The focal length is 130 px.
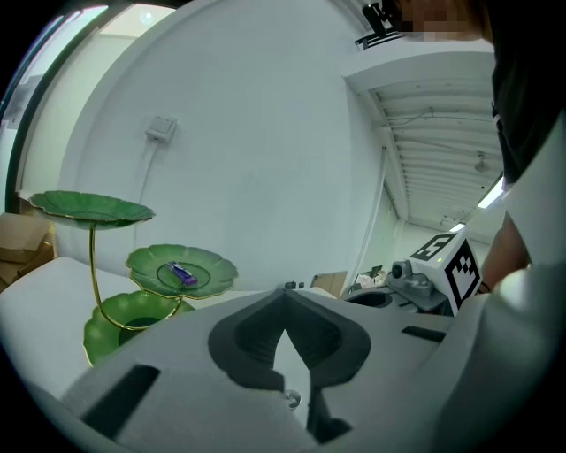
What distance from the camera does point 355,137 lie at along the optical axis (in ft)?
3.17

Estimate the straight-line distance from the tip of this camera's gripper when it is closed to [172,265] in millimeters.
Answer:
237

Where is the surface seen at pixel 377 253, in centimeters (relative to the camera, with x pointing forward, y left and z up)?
(267.3, -218.2, -67.4)

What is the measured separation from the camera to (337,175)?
89.1 centimetres

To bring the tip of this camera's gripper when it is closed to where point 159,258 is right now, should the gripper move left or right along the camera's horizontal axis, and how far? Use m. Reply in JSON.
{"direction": "left", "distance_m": 0.258}

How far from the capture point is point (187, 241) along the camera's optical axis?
44.5 cm

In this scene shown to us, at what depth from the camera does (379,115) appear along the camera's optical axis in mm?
1016

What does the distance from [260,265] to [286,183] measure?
44.0 centimetres

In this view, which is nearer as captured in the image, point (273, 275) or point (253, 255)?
point (253, 255)

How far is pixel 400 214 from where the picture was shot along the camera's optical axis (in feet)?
11.23

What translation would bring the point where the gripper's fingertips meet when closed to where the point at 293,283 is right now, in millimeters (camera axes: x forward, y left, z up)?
(691, -58, -321)

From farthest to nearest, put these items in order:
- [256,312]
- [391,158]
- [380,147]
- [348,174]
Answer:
[391,158] → [380,147] → [348,174] → [256,312]

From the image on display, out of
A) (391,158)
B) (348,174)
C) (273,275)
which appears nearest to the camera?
(273,275)

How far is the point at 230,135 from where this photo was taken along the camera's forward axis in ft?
1.49

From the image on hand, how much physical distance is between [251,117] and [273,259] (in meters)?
0.70

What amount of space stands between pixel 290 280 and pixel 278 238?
0.33 m

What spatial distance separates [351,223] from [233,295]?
1143 millimetres

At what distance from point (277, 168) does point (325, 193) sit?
0.39 meters

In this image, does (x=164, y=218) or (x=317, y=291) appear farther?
(x=317, y=291)

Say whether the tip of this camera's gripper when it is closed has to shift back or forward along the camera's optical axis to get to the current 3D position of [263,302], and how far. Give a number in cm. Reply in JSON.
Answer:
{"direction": "back", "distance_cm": 2.9}

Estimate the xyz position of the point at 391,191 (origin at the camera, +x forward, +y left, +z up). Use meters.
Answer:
(2.416, -2.387, 0.723)

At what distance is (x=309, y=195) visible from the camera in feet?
2.50

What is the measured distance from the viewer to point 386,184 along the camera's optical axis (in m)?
2.24

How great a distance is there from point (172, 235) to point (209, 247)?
0.493 ft

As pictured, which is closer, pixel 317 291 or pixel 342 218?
pixel 317 291

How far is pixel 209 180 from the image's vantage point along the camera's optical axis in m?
0.45

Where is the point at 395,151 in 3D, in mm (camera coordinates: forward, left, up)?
(1492, -1690, 1089)
